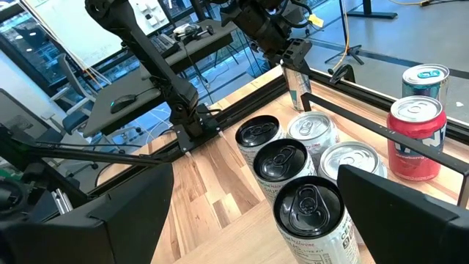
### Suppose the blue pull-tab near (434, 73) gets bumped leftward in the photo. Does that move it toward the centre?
yes

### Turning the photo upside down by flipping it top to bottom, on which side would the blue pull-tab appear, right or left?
right

